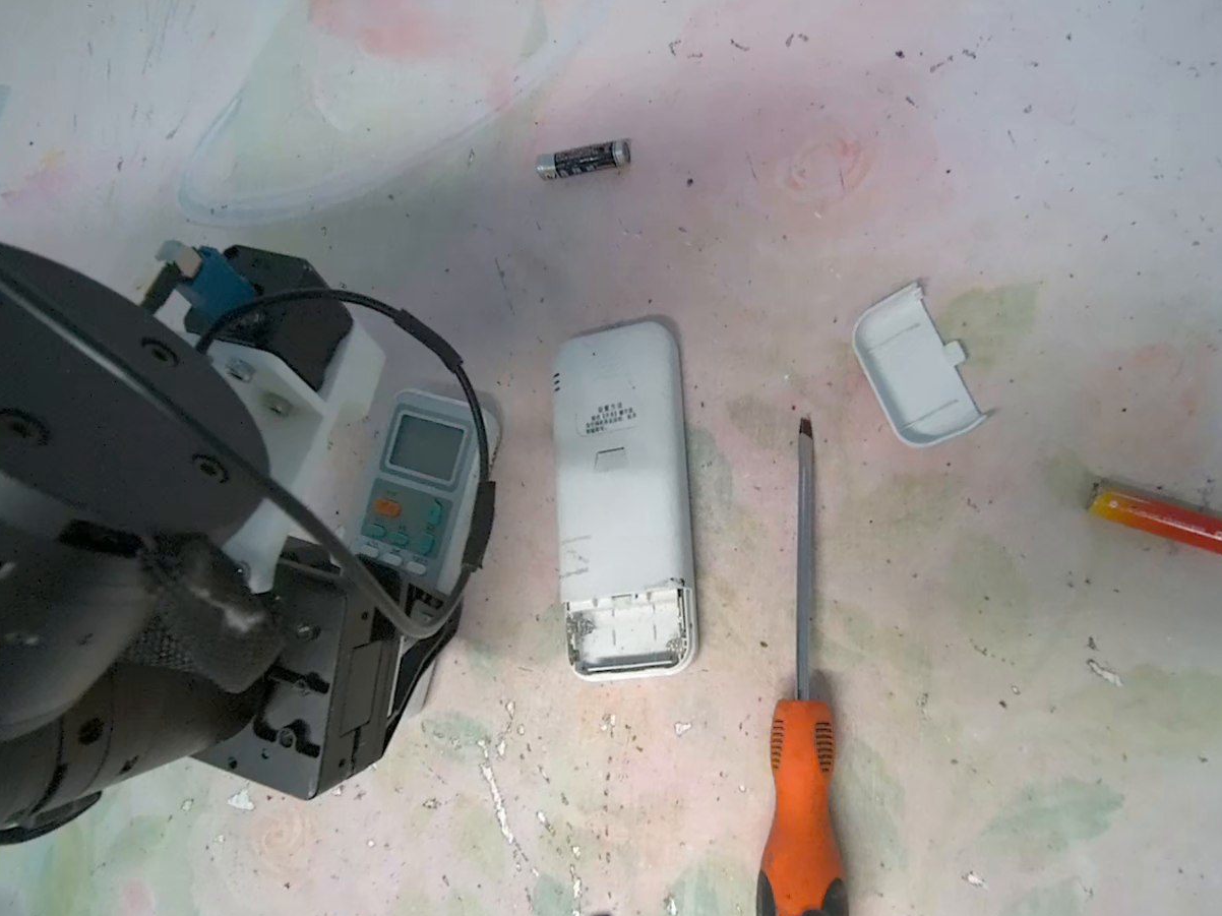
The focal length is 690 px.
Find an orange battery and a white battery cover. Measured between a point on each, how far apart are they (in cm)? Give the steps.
Orange battery: pixel (1164, 518), depth ≈ 22.3 cm
White battery cover: pixel (917, 376), depth ≈ 26.0 cm
Gap across the image ≈ 8.5 cm
Depth gap = 26.0 − 22.3 = 3.7 cm
Total distance = √(gap across the image² + depth gap²) = √(8.5² + 3.7²) = 9.3 cm
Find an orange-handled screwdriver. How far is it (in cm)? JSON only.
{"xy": [803, 742], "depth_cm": 23.8}
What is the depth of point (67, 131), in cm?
43.4
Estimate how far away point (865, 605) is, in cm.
25.6
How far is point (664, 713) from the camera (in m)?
0.27
